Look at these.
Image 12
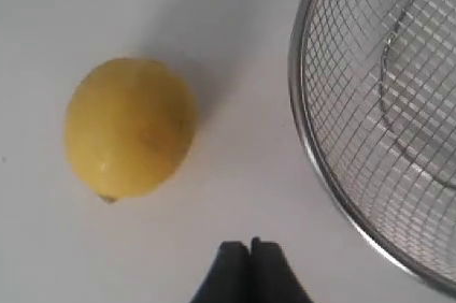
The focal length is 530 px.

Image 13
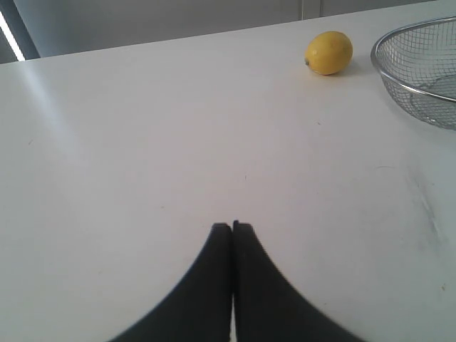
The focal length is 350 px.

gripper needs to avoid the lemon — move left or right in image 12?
right

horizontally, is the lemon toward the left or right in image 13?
right

